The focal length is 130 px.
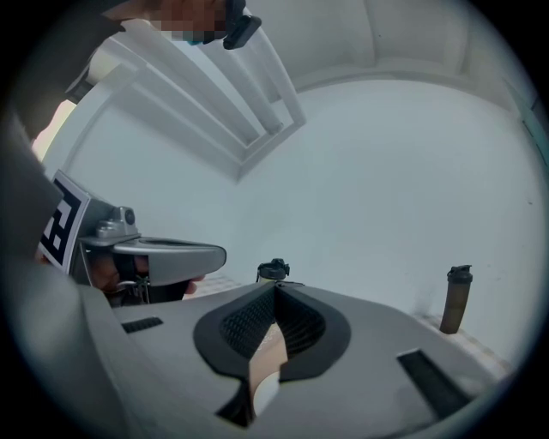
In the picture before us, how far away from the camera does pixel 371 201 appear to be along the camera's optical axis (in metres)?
0.498

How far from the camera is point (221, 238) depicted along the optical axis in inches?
31.91

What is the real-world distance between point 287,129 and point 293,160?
314 mm

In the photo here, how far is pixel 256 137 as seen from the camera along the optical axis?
981 mm

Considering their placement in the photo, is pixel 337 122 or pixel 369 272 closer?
pixel 369 272

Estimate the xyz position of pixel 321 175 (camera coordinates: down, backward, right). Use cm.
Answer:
(-22.4, -64.1, 23.7)

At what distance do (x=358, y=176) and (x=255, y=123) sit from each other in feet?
2.797

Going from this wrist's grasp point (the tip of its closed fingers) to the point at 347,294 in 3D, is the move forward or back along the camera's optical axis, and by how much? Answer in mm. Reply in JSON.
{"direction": "forward", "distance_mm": 348}

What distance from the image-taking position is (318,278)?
528mm

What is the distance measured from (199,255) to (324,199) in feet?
1.964

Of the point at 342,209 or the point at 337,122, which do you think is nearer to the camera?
the point at 342,209

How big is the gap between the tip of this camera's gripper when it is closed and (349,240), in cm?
51.7

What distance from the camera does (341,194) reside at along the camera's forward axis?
570 millimetres

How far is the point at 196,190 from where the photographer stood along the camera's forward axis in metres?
0.676

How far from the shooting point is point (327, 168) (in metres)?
0.634

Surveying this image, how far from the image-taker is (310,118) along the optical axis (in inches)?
30.61

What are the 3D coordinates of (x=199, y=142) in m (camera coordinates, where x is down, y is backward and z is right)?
(-0.473, -0.677, -0.481)

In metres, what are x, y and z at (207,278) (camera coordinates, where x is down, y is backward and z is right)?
(0.360, -0.676, -0.410)

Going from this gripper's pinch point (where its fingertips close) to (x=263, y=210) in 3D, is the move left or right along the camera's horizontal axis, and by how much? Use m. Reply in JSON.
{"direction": "left", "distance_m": 0.065}

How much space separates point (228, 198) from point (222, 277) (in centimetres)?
53.1

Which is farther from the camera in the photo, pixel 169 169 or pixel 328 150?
pixel 328 150

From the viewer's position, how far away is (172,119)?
51.2cm

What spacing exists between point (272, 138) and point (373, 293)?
1116 millimetres

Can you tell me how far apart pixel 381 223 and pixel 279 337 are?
56.4 cm

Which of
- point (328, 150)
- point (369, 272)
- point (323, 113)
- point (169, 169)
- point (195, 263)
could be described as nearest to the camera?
point (195, 263)

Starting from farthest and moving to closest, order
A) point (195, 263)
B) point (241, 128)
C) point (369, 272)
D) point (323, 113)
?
point (241, 128), point (323, 113), point (369, 272), point (195, 263)

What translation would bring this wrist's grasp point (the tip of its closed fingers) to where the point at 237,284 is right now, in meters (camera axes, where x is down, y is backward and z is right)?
(0.328, -0.571, -0.215)
